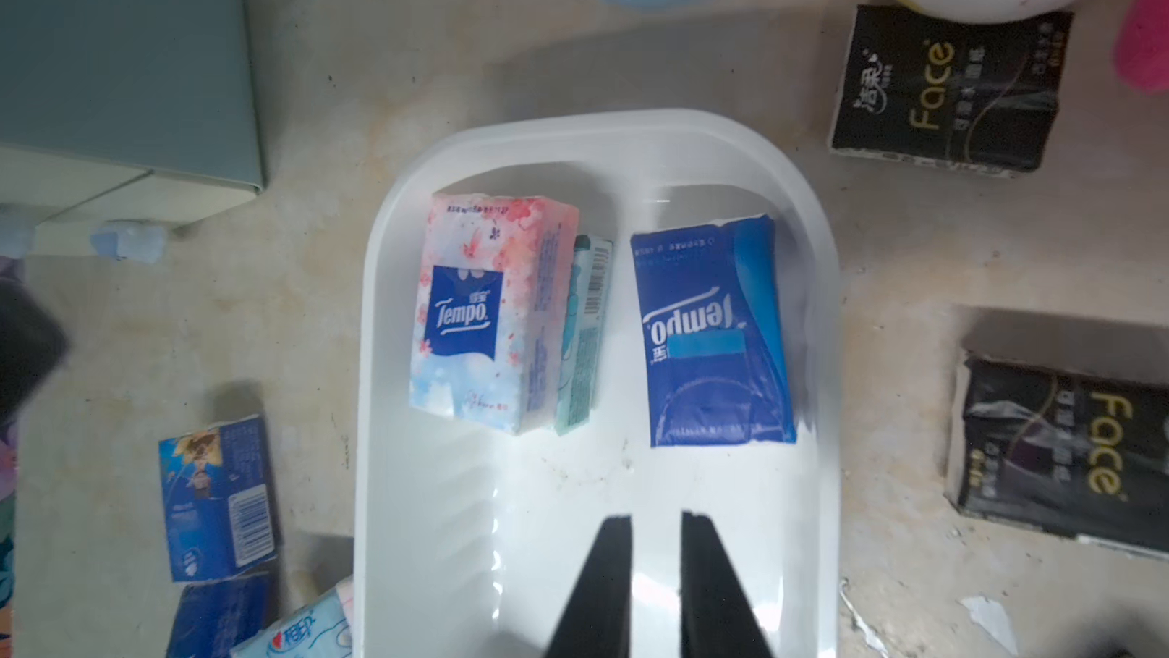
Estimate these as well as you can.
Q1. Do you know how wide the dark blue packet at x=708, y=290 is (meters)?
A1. Roughly 0.05 m.

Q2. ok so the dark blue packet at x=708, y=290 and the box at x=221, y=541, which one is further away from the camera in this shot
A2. The box, I'd say.

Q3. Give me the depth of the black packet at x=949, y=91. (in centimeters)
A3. It's about 16 cm away.

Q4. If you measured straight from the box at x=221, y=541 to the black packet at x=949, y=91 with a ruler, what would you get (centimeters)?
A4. Around 38 cm, point to point.

